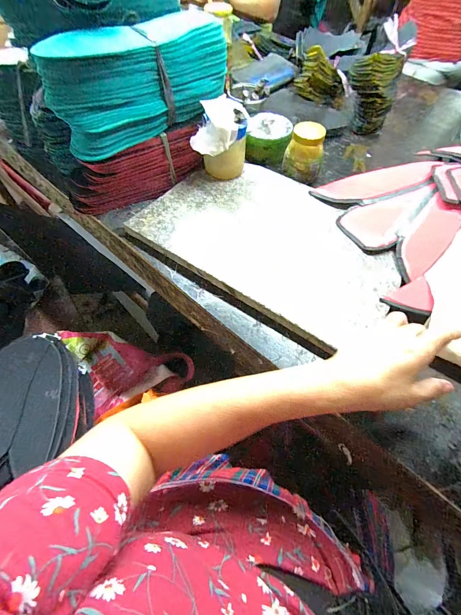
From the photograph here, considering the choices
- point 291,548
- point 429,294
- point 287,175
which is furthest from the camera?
point 287,175

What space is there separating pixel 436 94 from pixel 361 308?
0.81m

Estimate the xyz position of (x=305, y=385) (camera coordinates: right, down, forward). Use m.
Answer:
(0.071, 0.074, 0.272)

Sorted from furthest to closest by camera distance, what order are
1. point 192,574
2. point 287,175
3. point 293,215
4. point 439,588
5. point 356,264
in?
point 439,588 → point 287,175 → point 293,215 → point 356,264 → point 192,574

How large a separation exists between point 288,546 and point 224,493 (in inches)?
3.41

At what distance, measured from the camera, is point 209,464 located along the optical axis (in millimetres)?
421

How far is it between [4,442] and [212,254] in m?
0.42

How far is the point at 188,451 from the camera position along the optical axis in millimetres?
284

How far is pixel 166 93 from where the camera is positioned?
0.44 metres

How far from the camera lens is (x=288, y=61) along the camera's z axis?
835 mm

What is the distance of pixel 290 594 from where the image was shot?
0.832 feet

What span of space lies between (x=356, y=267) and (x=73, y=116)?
0.46m

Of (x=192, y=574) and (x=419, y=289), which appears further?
(x=419, y=289)

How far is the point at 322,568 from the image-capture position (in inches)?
11.51

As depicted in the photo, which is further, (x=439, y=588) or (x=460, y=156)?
(x=439, y=588)

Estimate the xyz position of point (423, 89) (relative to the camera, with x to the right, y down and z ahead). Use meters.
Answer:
(0.547, -0.618, 0.816)

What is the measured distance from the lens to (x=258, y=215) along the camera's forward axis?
488mm

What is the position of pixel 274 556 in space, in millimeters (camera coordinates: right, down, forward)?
(43, 245, 284)

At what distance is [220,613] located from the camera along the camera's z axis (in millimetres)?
204

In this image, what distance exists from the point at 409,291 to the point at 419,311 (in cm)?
3.3

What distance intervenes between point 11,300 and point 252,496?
0.59m

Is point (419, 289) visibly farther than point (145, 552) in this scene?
Yes

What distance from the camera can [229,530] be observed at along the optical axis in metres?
0.30
